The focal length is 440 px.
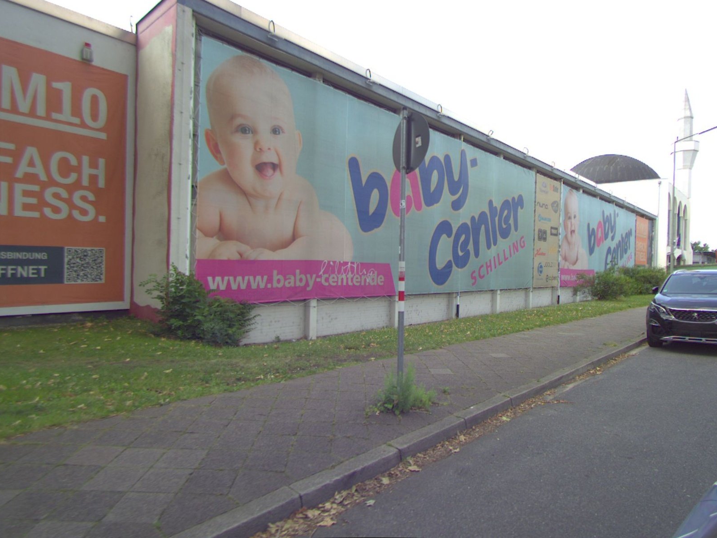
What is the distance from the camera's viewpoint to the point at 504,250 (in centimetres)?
2073

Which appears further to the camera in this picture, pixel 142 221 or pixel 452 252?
pixel 452 252

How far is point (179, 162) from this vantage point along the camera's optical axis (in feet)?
31.1

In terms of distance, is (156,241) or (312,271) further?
(312,271)

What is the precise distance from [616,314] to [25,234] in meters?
16.5

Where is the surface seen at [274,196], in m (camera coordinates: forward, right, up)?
(11.56, -2.17, 1.81)

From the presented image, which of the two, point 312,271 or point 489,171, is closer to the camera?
point 312,271

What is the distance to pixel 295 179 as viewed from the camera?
12023 millimetres

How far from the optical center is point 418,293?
16.5 m

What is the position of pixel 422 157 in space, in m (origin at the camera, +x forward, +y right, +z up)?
(4.32, 0.63, 1.05)

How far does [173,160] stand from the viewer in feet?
30.9

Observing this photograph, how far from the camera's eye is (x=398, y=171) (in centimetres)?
1501

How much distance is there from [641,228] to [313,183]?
128 feet

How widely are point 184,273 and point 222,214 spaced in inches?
66.4

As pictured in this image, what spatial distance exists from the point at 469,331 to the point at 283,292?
4972mm

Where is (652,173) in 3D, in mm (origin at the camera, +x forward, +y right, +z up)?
(56308, 37998, 11926)

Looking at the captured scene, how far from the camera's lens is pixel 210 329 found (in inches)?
335

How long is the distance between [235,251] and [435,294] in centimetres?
898

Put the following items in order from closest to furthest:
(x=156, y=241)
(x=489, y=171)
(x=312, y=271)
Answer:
(x=156, y=241), (x=312, y=271), (x=489, y=171)

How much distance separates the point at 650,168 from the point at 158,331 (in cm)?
6526

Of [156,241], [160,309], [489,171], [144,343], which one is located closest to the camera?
[144,343]

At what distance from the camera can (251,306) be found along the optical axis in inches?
438

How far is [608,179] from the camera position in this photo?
186 feet
